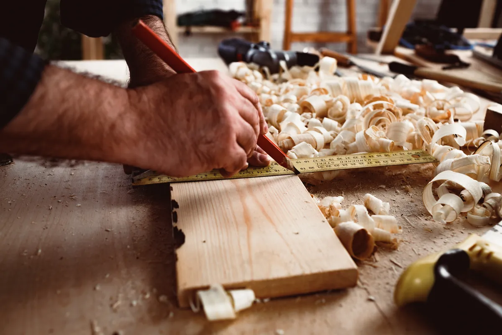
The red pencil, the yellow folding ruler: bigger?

The yellow folding ruler

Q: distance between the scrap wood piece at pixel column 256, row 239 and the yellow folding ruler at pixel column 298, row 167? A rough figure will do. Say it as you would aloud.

Thirteen centimetres

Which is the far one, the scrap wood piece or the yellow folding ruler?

The yellow folding ruler

